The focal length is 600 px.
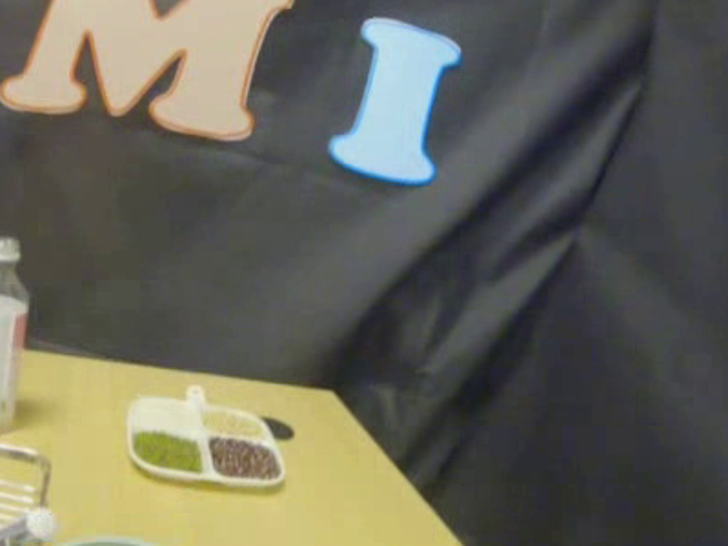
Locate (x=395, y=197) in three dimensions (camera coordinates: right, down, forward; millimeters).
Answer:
(53, -140, 953)

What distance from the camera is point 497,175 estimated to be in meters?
0.988

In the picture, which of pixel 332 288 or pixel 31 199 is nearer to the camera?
pixel 31 199

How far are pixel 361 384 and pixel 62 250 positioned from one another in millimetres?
542

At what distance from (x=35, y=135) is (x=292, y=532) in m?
0.678

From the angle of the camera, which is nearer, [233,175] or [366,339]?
[233,175]

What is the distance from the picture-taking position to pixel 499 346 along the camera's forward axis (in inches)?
42.92

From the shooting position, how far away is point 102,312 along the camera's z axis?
2.637 feet

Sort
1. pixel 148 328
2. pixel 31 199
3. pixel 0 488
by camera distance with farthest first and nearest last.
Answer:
pixel 148 328, pixel 31 199, pixel 0 488

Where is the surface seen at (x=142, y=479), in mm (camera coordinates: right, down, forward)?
(-208, 219, 502)

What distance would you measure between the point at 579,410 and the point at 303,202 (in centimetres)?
61.2

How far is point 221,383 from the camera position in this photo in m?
0.805

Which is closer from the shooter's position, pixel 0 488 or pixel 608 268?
pixel 0 488

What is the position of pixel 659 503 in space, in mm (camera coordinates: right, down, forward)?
(494, 383, 810)

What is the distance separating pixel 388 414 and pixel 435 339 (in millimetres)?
171

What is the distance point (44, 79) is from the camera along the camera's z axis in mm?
716

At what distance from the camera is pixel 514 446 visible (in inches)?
40.78

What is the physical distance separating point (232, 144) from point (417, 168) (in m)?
0.298

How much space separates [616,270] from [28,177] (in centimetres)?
97.3

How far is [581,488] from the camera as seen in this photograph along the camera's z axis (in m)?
0.915

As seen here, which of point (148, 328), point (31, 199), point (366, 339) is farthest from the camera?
point (366, 339)

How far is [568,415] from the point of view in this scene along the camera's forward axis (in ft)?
3.237

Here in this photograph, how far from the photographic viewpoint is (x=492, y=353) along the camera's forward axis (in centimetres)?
107.9
